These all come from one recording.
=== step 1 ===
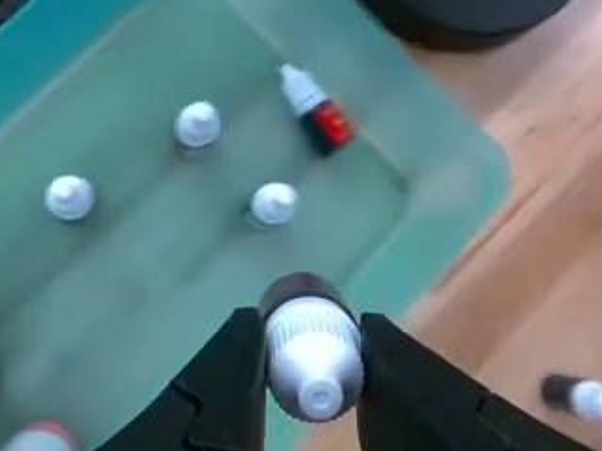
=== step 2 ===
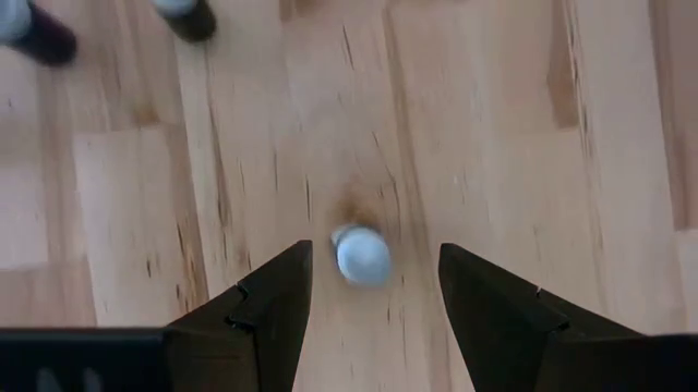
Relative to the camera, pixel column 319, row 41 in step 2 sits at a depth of 15 cm.
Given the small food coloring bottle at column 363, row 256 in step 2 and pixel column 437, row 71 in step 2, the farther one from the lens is pixel column 437, row 71 in step 2.
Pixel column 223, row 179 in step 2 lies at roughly 15 cm from the camera.
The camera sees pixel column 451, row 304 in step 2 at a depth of 10 cm.
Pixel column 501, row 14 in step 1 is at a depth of 31 cm.
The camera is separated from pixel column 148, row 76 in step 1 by 29 cm.
